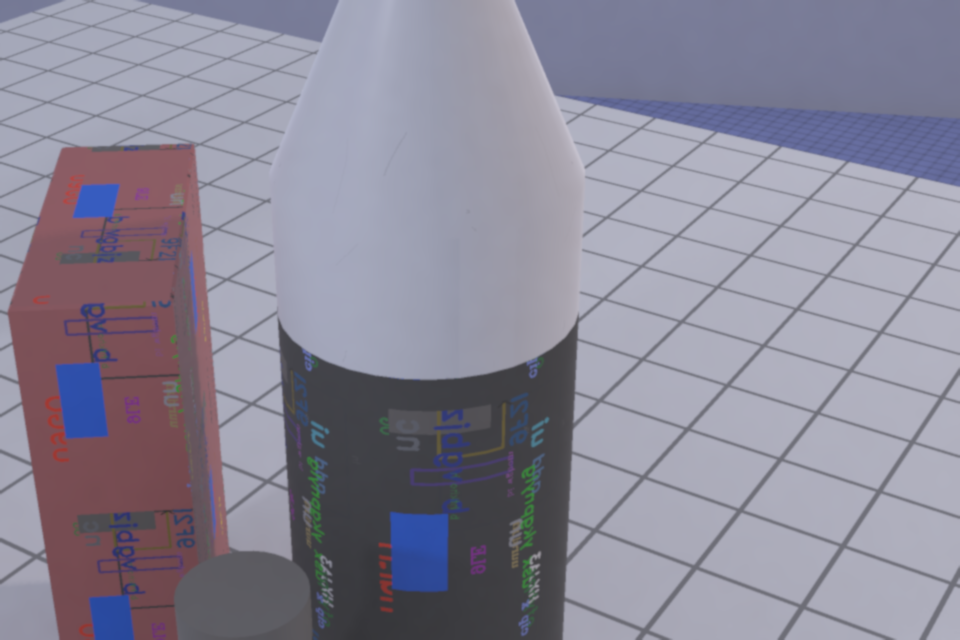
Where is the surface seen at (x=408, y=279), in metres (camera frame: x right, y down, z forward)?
(-0.016, -0.009, 0.340)

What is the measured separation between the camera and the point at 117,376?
1.222ft

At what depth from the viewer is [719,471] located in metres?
0.584

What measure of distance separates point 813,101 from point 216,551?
305.8 cm

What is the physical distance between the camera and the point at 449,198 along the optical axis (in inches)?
13.19

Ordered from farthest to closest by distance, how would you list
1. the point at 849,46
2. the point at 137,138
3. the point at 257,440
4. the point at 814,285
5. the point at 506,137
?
1. the point at 849,46
2. the point at 137,138
3. the point at 814,285
4. the point at 257,440
5. the point at 506,137

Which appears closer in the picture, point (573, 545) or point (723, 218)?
point (573, 545)

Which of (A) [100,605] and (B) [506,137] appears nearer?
(B) [506,137]

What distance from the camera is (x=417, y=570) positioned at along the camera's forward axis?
14.96 inches

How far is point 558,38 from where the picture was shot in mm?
3369

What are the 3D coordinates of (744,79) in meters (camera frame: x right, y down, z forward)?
(0.581, -0.529, 3.358)

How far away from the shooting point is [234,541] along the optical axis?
54.3 cm

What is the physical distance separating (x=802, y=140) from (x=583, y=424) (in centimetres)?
271.4

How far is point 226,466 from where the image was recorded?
0.583 metres

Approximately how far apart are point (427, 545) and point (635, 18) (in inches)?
120.21

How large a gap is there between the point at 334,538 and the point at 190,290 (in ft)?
0.267

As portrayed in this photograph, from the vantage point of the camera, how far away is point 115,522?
1.290 feet
